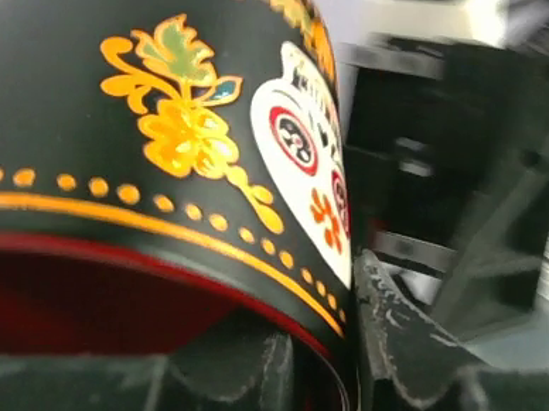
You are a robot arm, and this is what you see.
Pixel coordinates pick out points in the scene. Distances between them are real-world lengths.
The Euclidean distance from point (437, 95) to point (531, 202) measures fifty-eight millimetres.
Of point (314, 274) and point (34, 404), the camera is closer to point (34, 404).
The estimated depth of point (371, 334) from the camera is ninety millimetres.
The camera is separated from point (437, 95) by two hundred thirty-nine millimetres.
